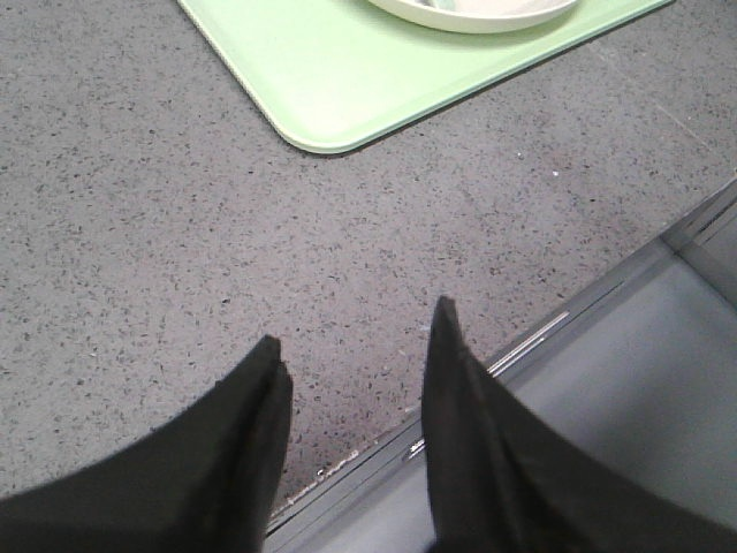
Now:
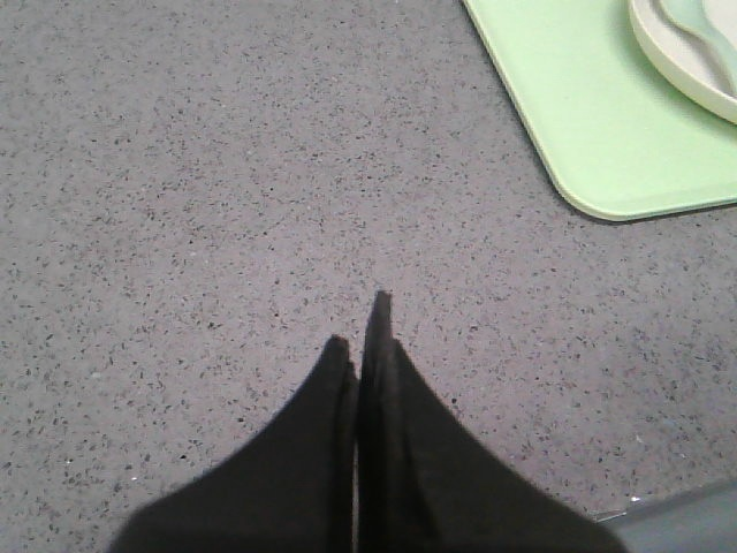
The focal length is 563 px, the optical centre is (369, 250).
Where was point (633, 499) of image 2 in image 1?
[407, 410]
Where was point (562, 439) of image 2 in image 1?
[332, 379]
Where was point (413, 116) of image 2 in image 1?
[115, 95]
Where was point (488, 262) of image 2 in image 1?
[228, 229]
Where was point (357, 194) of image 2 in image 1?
[65, 197]
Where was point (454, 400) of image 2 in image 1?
[217, 382]
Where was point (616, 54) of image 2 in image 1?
out of view
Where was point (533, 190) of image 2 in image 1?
[261, 142]
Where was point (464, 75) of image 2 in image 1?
[164, 38]
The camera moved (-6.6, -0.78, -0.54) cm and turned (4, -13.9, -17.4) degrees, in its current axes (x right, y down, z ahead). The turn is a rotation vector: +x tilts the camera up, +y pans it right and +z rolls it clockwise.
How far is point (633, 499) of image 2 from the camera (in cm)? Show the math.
Match in image 1: (407, 410)
Lens distortion: small
Without the rotation = (407, 410) rotated by (-4, 13.9, 17.4) degrees = (490, 485)
Shift in x = 490 - 633 = -143 px
Pixels from centre = 490 - 369 = 121 px
Depth = (focal length * move right - pixels from centre * move ahead) / shift = (563 * (-6.6) - 121 * (-0.54)) / (-143) = (-3715.8 - (-65.34)) / (-143) = -3650.46 / (-143) = 25.5 cm
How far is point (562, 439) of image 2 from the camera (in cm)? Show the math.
Match in image 1: (332, 379)
Lens distortion: small
Without the rotation = (332, 379) rotated by (-4, 13.9, 17.4) degrees = (424, 425)
Shift in x = 424 - 562 = -138 px
Pixels from centre = 424 - 369 = 55 px
Depth = (focal length * move right - pixels from centre * move ahead) / shift = (563 * (-6.6) - 55 * (-0.54)) / (-138) = (-3715.8 - (-29.7)) / (-138) = -3686.1 / (-138) = 26.7 cm
